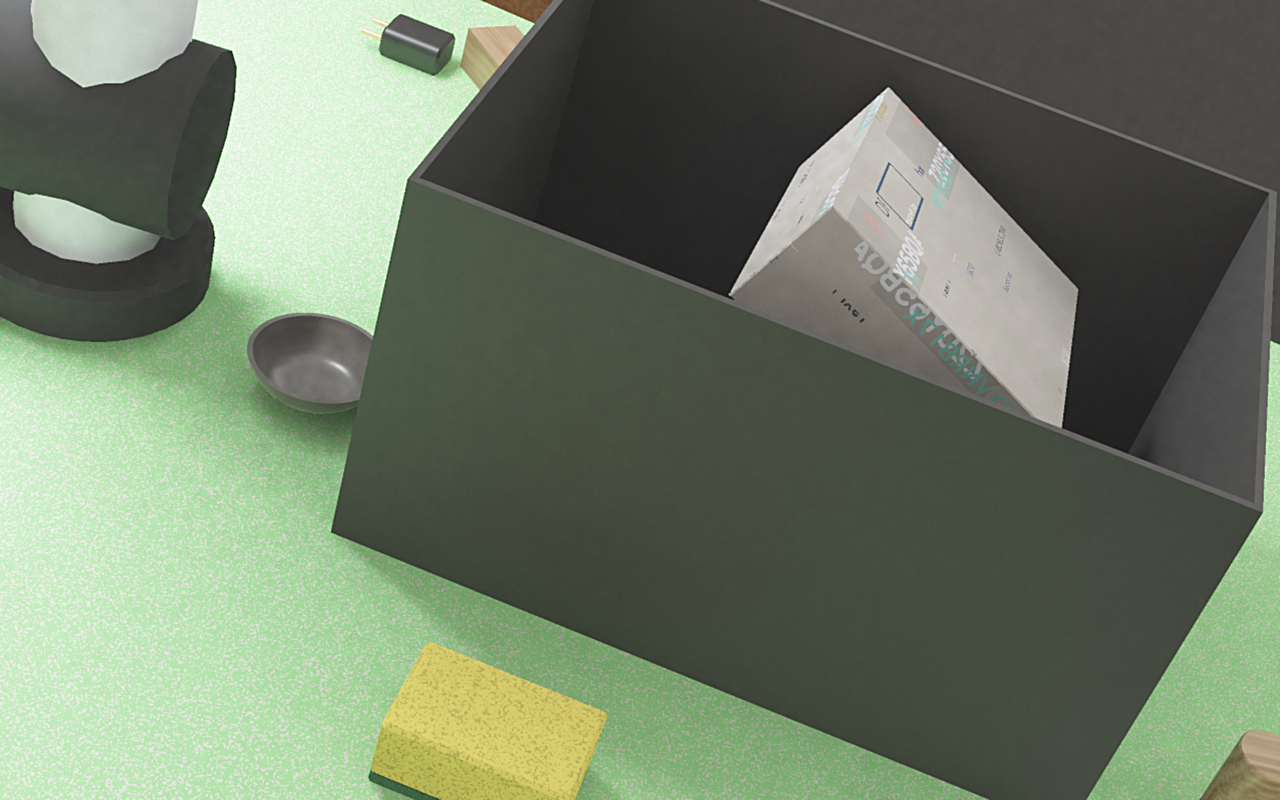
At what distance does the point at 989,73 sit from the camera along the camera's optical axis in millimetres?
3558

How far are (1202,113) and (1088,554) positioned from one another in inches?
116.91

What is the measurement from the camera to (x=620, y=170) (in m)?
1.183

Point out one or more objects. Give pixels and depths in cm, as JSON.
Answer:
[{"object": "box", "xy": [915, 266], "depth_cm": 93.9}, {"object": "bowl", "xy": [311, 360], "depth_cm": 109.8}]

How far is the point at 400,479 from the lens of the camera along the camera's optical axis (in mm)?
969

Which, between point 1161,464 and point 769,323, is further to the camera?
point 1161,464

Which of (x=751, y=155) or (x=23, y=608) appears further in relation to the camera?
(x=751, y=155)

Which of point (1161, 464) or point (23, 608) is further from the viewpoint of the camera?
point (1161, 464)

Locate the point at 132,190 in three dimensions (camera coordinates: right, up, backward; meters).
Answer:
(-0.263, 0.109, -1.014)

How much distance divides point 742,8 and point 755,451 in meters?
0.318

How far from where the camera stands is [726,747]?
3.145 feet

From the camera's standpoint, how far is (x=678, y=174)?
1173 millimetres

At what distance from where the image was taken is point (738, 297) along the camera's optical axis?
3.084 ft

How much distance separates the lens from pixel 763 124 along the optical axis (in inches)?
44.85

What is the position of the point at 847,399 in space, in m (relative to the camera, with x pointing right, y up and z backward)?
(0.092, 0.000, -0.868)

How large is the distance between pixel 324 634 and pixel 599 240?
36.4cm

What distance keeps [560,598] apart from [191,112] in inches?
12.33

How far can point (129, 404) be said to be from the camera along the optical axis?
1038mm
